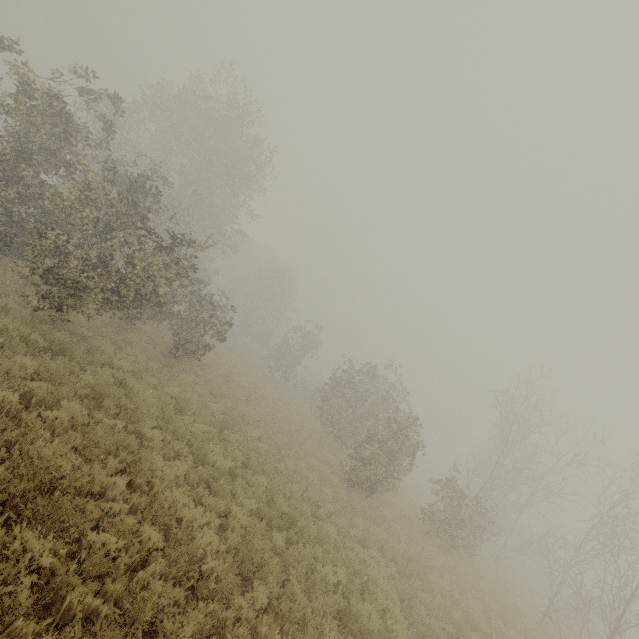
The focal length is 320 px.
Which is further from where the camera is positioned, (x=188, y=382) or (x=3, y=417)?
(x=188, y=382)

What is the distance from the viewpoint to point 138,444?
8289 millimetres

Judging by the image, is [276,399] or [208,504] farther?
[276,399]

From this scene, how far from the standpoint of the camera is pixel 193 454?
9.16 metres

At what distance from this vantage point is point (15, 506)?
4684mm

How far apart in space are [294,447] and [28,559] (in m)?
11.7

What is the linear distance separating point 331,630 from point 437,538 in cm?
1361

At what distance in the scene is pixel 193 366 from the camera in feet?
53.1

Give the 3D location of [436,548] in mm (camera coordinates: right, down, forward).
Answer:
(5625, 10988, 15320)

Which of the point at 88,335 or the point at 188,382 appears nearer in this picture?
the point at 88,335

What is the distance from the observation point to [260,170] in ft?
81.1

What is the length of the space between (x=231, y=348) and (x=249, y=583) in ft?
86.0

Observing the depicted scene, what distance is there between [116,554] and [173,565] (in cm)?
103

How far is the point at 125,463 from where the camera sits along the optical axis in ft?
22.1

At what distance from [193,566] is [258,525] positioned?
2.42 m

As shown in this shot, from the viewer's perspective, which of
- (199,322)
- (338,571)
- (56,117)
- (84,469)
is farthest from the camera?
(199,322)

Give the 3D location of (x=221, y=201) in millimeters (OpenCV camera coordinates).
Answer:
(-8537, -10270, 27734)

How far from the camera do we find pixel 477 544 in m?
17.6

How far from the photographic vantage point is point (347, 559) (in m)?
9.12

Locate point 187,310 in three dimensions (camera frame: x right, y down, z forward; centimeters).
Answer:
(-837, -60, 2020)

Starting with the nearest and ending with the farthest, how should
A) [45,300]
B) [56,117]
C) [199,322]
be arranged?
[45,300], [56,117], [199,322]

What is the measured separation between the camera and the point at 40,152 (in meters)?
10.9
